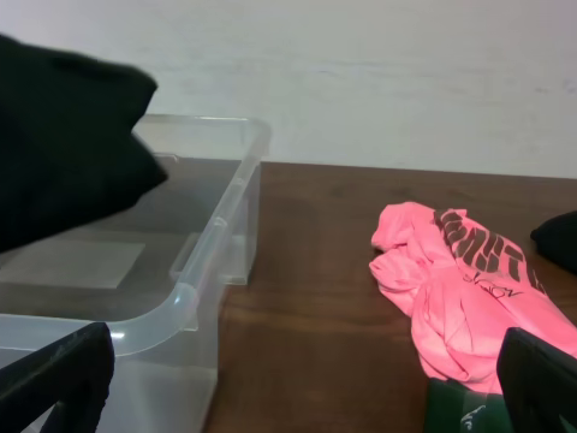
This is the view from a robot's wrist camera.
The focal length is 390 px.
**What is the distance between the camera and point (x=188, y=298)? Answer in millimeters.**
162 mm

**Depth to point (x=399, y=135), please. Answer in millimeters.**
579 mm

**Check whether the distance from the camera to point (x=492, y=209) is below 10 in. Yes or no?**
No

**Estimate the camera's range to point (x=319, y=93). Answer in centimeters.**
56 cm

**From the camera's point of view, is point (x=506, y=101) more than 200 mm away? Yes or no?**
Yes

